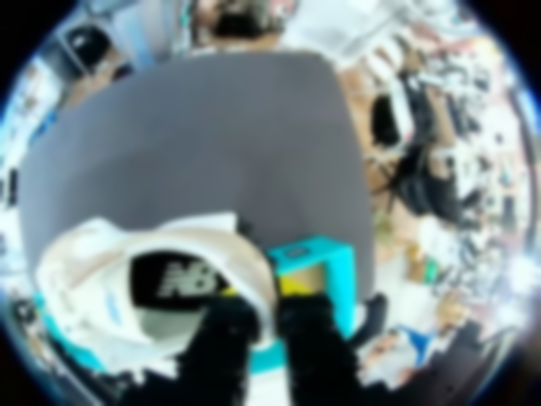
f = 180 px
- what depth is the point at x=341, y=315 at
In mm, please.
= 431
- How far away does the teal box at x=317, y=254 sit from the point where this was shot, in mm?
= 368
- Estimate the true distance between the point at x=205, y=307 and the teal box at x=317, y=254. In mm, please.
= 324
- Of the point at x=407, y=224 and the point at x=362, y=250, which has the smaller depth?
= point at x=362, y=250
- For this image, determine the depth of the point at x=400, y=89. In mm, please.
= 643
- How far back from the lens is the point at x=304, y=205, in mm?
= 487
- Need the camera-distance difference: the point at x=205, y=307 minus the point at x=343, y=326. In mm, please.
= -345
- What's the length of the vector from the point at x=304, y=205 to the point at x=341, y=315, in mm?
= 352
